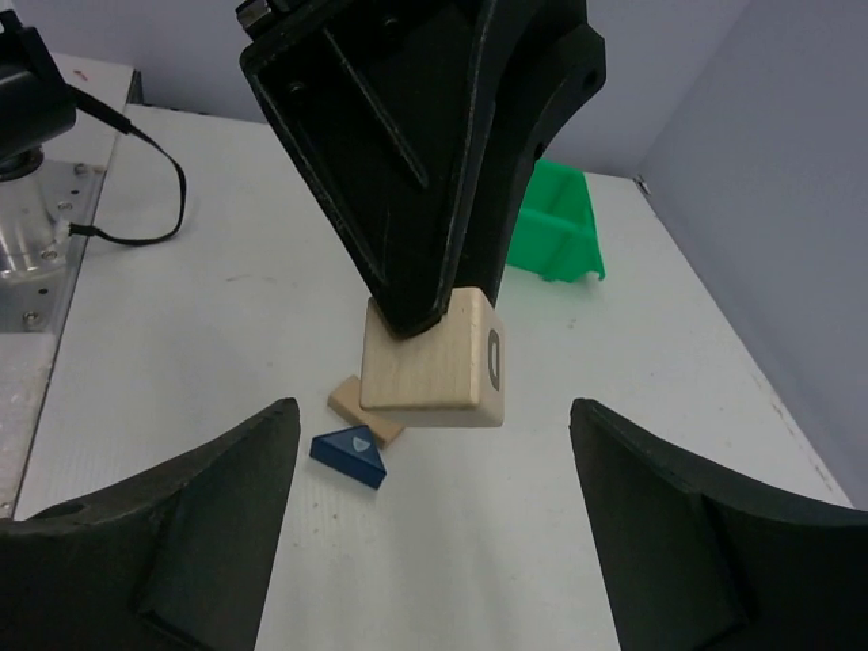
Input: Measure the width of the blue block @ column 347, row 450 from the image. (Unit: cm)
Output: Approximately 4.5 cm
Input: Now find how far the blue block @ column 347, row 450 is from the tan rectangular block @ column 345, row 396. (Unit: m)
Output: Approximately 0.056 m
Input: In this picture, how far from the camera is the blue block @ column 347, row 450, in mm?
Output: Approximately 375 mm
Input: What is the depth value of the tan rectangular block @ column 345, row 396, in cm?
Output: Approximately 42.0 cm
